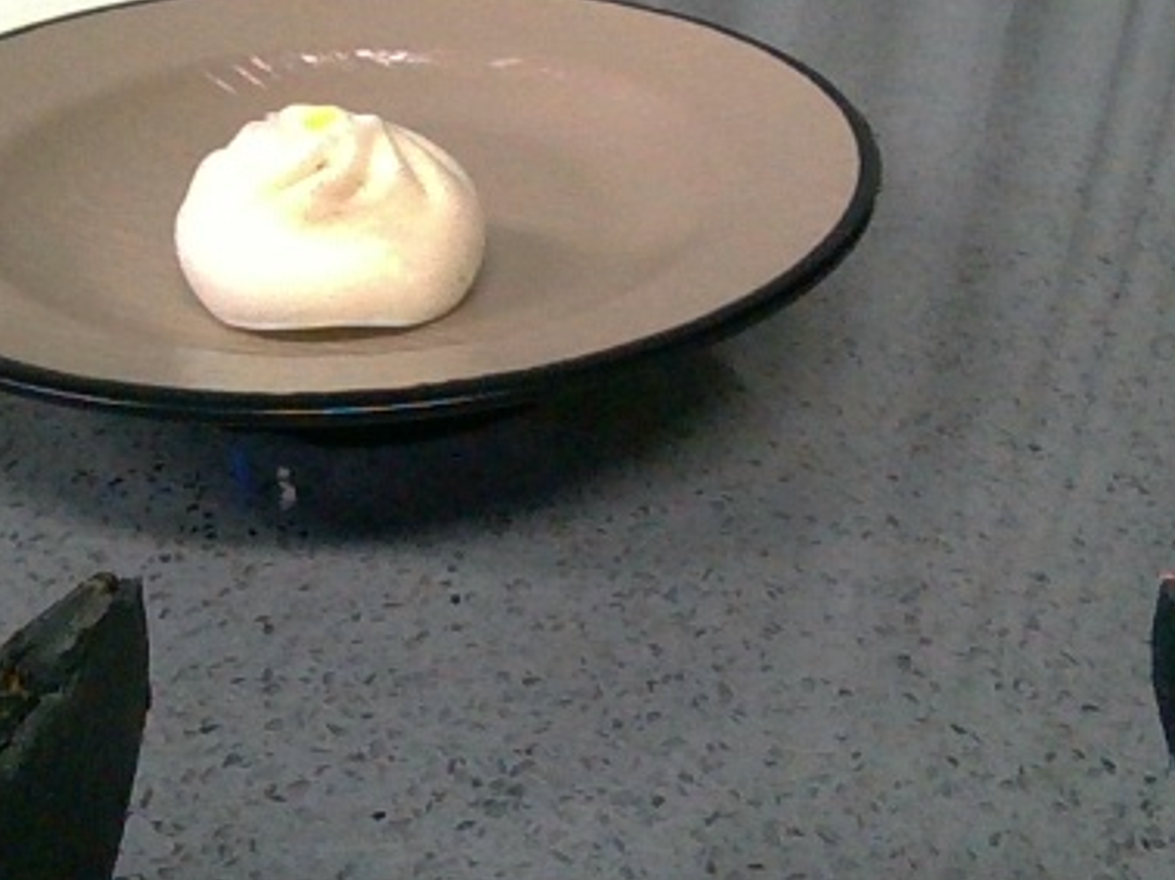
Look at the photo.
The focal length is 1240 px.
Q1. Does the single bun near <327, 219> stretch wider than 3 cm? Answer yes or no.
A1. yes

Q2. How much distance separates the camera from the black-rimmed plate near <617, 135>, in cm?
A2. 31.5

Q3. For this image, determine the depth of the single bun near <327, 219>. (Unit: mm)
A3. 223

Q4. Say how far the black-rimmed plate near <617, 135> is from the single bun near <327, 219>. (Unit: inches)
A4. 4.5

